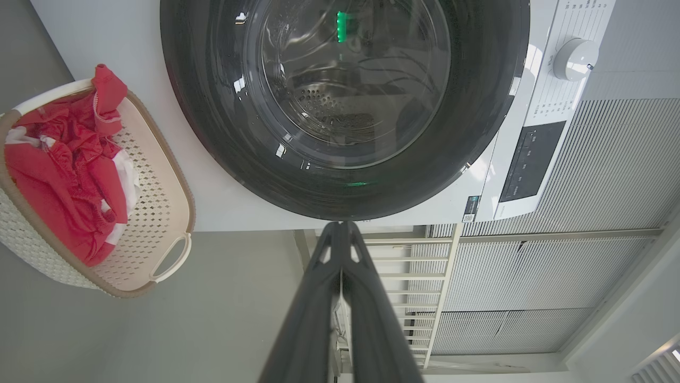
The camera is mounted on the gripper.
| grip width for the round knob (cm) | 5.5 |
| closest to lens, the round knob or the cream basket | round knob |
